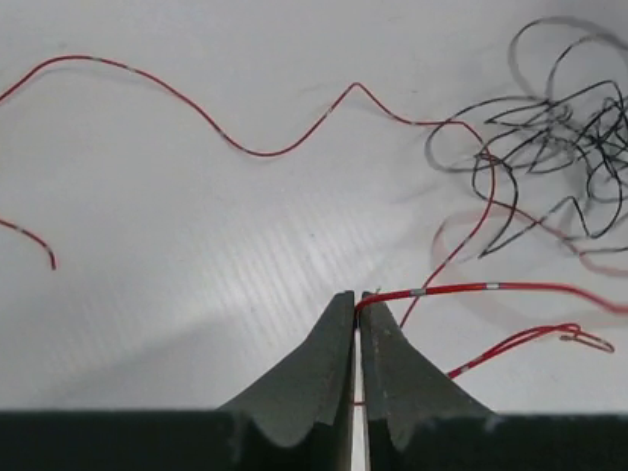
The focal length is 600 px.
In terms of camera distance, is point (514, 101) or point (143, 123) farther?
point (514, 101)

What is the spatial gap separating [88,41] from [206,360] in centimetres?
16.1

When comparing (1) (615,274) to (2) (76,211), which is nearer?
(2) (76,211)

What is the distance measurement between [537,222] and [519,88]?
0.268 ft

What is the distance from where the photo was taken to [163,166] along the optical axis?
0.29 metres

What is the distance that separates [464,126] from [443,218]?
5.6 centimetres

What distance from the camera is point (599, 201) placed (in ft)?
1.16

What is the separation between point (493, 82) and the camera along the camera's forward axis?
0.34m

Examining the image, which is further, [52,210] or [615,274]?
[615,274]

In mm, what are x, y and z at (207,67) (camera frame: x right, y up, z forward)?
(-55, 84, 301)

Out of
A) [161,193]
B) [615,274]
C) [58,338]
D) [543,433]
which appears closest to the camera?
[543,433]

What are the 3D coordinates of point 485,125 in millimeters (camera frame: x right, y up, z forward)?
(98, 64, 338)

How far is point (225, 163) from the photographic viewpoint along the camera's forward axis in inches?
11.66

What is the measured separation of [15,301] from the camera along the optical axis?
26.3 cm

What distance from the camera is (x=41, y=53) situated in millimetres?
281

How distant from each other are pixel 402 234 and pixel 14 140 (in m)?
0.19

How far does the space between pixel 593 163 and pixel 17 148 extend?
317 mm

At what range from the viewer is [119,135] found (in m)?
0.28

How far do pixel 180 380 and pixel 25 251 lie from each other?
8.9 cm

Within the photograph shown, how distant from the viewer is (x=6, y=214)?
0.27 m

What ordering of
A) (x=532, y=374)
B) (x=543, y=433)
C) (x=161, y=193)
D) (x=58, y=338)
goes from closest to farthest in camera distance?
(x=543, y=433) < (x=58, y=338) < (x=161, y=193) < (x=532, y=374)

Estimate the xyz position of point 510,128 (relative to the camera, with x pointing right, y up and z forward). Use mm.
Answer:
(114, 63, 342)

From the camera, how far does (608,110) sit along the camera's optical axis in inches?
14.40
